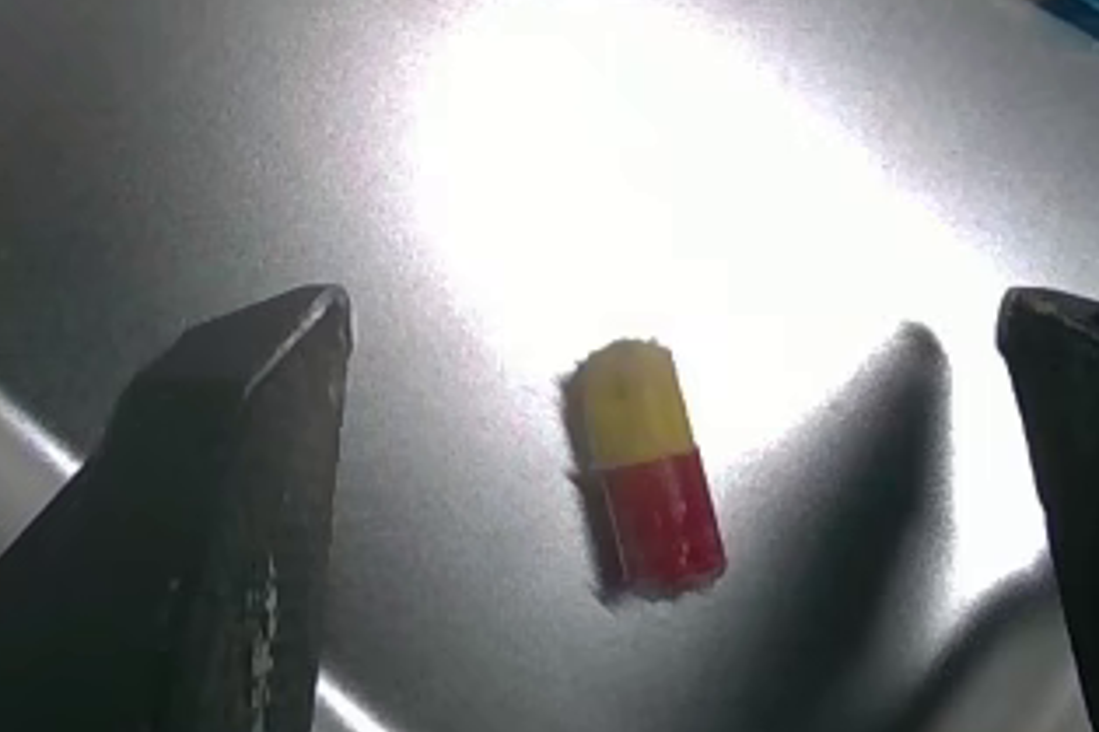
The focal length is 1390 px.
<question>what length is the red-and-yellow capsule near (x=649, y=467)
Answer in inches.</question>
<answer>0.8 in.</answer>
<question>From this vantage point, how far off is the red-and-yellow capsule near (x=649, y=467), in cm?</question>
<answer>It's 10.1 cm away.</answer>
